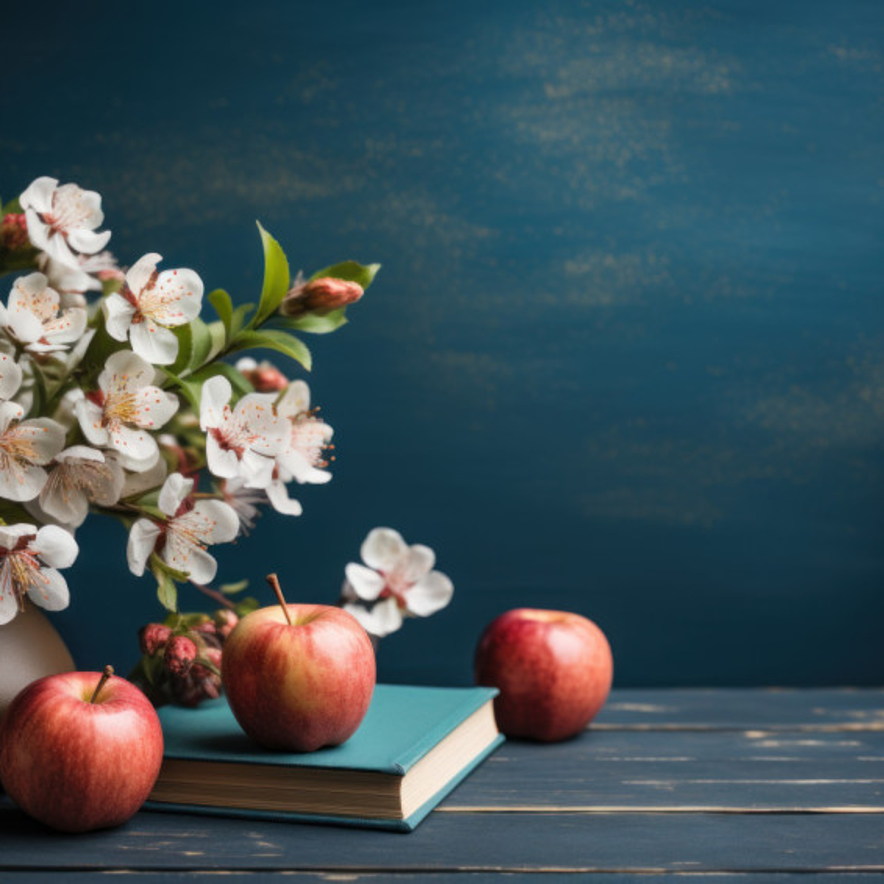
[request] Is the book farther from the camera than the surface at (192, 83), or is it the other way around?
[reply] the surface at (192, 83)
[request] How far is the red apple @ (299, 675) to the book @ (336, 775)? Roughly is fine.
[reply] 50 mm
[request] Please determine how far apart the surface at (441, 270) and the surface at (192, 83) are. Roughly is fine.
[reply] 200 mm
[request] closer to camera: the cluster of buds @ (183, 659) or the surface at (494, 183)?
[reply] the cluster of buds @ (183, 659)
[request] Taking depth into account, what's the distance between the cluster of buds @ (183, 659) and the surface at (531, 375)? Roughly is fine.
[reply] 333 mm
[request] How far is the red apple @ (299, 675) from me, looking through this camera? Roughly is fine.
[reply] 798 mm
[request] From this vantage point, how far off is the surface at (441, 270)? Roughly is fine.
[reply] 1095 mm
